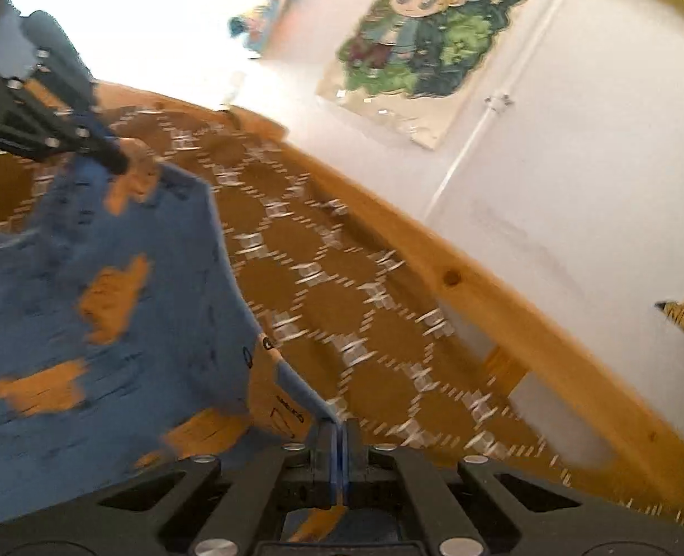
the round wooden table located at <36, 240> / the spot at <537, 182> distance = Round wooden table not found
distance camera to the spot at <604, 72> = 16.7 in
